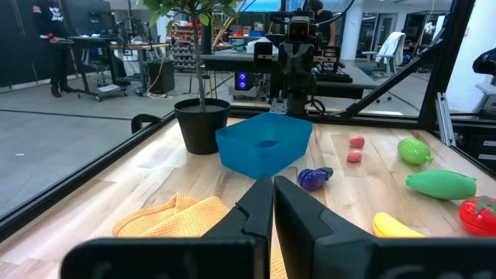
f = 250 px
What move, in meters along the camera axes (x right, y down, z forward), would bring the gripper's fingertips exactly to the yellow banana?
Answer: 0.165, 0.089, 0.205
What move, in meters along the camera axes (x right, y down, z forward), would bring the gripper's fingertips exactly to the purple eggplant?
Answer: 0.100, 0.044, 0.332
